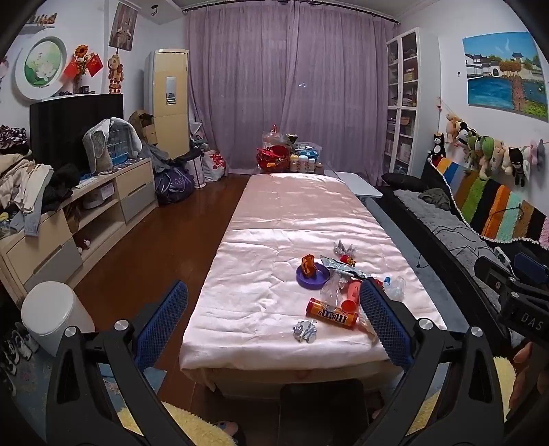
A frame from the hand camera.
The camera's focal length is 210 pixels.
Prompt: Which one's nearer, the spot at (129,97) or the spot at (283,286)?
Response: the spot at (283,286)

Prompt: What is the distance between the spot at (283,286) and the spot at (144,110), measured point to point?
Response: about 229 cm

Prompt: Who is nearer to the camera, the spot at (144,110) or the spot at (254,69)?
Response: the spot at (144,110)

